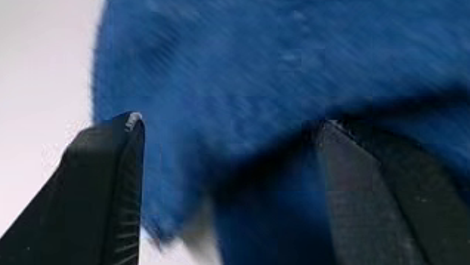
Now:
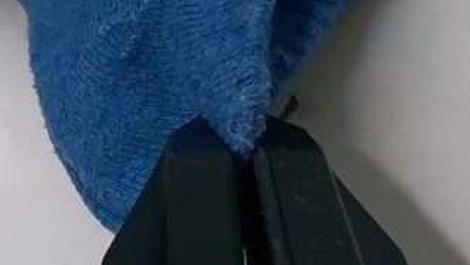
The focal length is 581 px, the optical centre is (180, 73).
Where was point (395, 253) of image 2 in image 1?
on the gripper
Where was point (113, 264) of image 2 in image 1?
on the gripper
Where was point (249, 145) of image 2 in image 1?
on the gripper
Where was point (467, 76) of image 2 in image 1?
out of view
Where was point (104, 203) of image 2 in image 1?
on the gripper
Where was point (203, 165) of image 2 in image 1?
on the gripper
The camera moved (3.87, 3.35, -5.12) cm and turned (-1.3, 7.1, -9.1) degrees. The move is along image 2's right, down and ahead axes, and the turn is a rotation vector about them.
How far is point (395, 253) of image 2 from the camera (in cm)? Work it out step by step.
Same point in image 1: it moves with the camera, so can't triangulate
Depth ~ 6.6 cm
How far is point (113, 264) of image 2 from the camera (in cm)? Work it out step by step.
Same point in image 1: it moves with the camera, so can't triangulate
Depth ~ 6.5 cm
